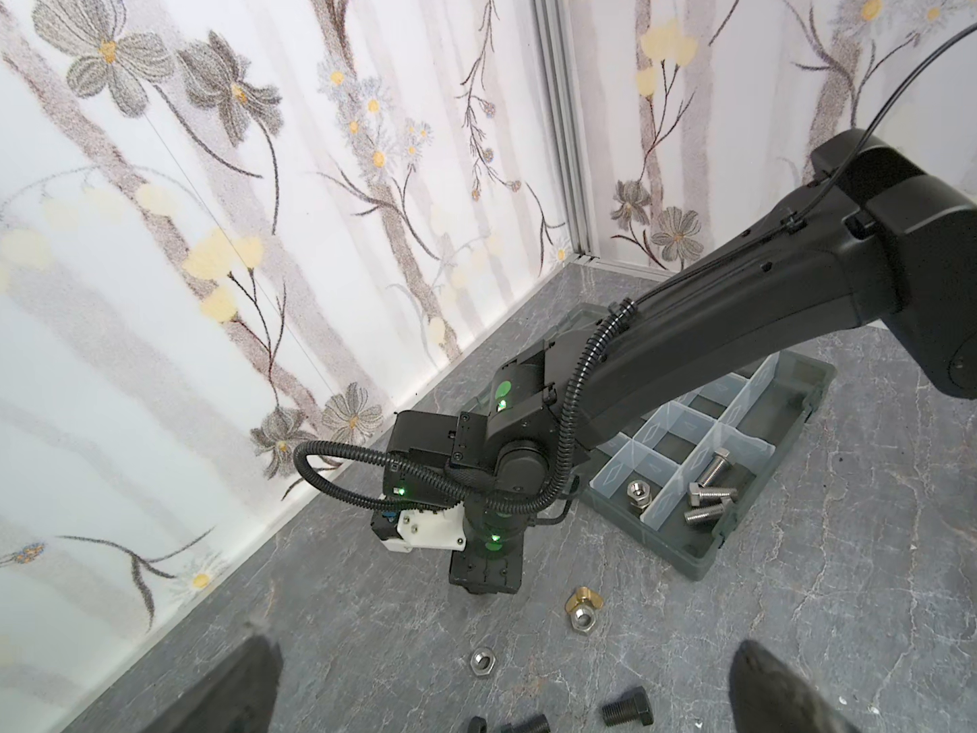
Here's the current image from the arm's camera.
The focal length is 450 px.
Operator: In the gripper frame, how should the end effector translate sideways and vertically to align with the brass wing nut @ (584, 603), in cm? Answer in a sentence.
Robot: The sideways and vertical offset from the gripper's axis to the brass wing nut @ (584, 603) is 8.6 cm to the right and 29.1 cm down.
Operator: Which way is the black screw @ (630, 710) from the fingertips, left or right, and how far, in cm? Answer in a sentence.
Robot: Measured sideways from the fingers, the position of the black screw @ (630, 710) is 11.0 cm to the right.
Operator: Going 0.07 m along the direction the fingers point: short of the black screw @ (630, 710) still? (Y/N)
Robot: Y
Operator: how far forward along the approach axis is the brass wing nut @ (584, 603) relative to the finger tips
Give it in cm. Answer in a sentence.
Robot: Counting only the direction the gripper points, the brass wing nut @ (584, 603) is ahead of the jaw tips by 25.7 cm.
